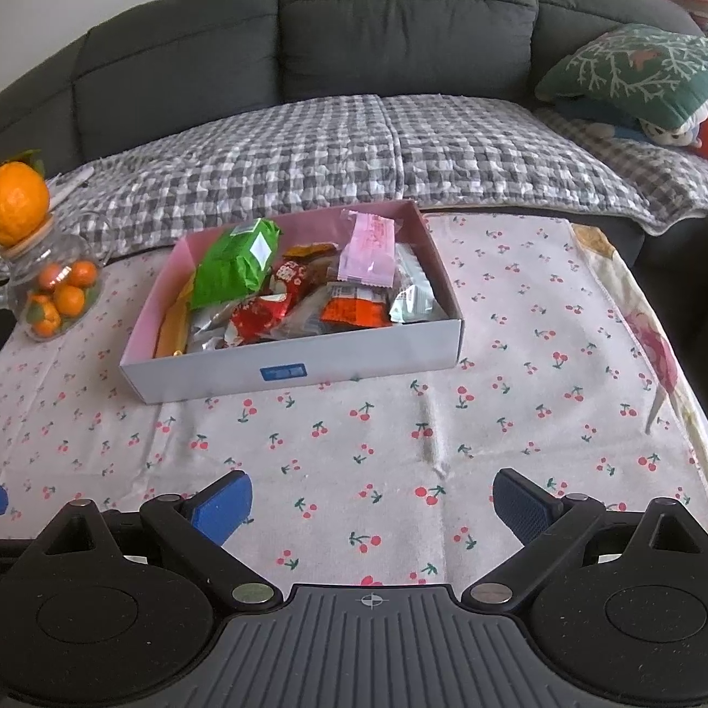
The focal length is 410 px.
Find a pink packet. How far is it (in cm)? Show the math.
Location: (367, 256)
Edge pixels: (346, 246), (394, 252)
Apparent span = √((394 − 346)² + (252 − 246)²) = 48 px
Real span ≈ 3.5 cm
Distance = focal length × real span / apparent span = 410 × 3.5 / 48 = 29.9 cm
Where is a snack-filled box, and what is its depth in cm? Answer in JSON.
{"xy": [422, 345], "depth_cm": 27.1}
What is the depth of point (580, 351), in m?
0.289
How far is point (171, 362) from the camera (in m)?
0.257
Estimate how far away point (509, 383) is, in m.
0.275
